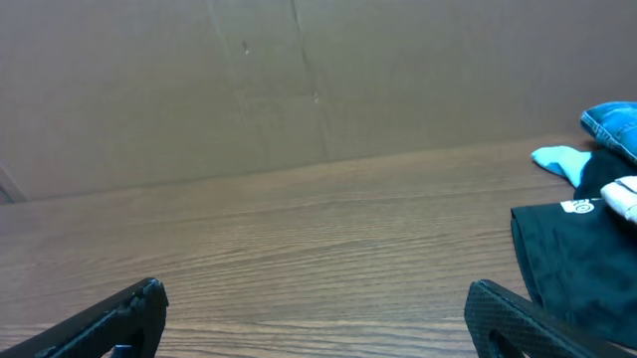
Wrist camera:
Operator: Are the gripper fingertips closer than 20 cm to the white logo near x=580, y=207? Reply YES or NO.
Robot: NO
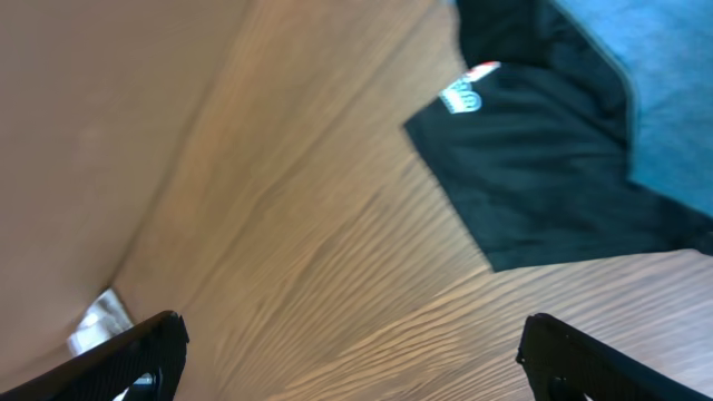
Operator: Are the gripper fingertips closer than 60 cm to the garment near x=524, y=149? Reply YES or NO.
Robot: YES
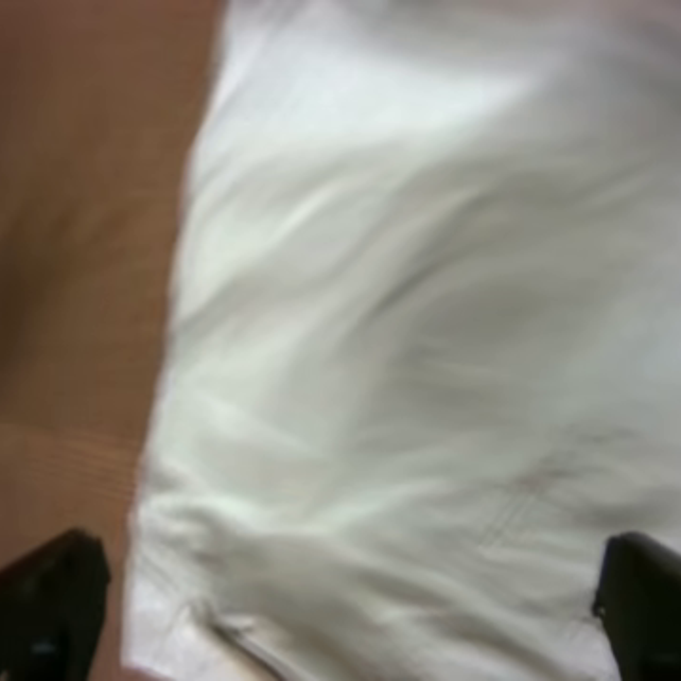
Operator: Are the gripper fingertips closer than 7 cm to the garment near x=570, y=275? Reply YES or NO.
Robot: NO
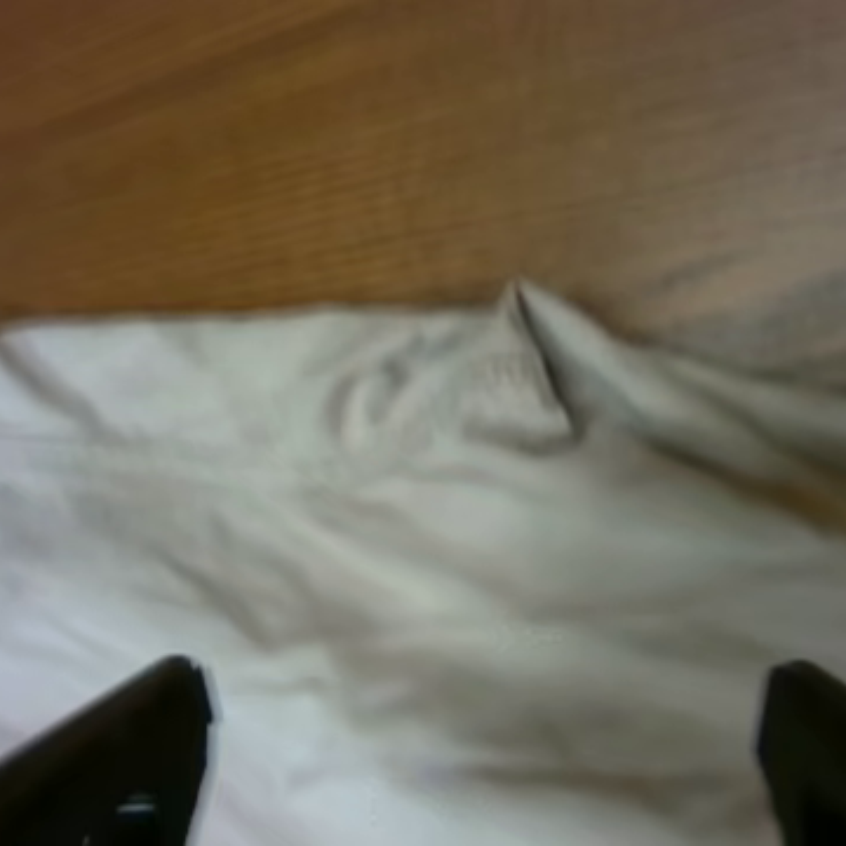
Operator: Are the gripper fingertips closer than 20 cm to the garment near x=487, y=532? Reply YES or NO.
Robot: YES
